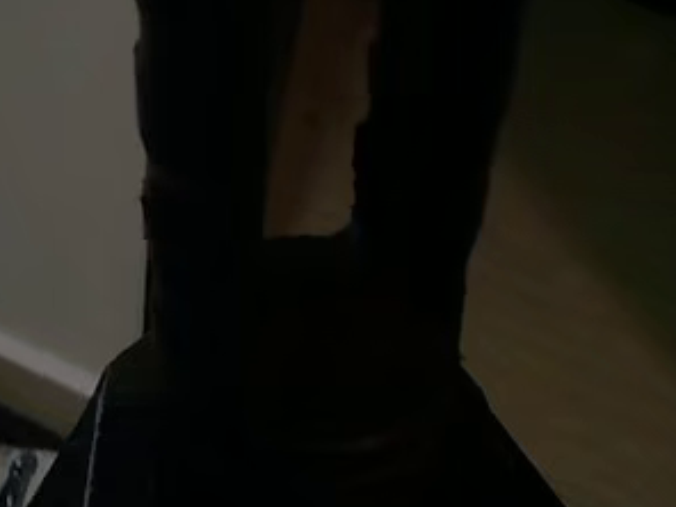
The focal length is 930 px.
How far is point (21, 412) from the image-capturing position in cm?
77.0

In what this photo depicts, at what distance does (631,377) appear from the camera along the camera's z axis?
0.95m

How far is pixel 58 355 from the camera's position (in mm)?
724

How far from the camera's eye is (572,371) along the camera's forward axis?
3.088 feet

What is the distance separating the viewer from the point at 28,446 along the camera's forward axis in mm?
774

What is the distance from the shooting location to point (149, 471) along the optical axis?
7.0 centimetres
